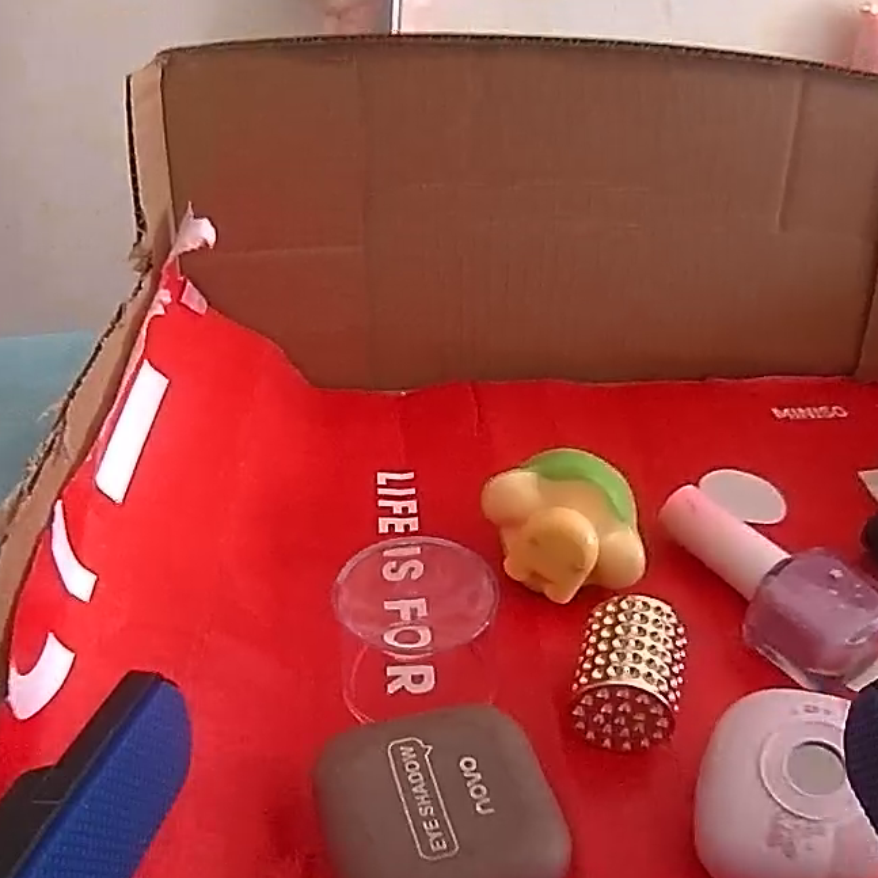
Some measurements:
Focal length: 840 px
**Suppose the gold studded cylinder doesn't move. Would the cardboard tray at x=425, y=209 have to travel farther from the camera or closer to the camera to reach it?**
closer

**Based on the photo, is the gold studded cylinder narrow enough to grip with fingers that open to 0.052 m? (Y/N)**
Y

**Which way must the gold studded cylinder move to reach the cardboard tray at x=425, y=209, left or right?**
left

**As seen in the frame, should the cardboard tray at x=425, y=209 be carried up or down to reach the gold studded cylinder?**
down

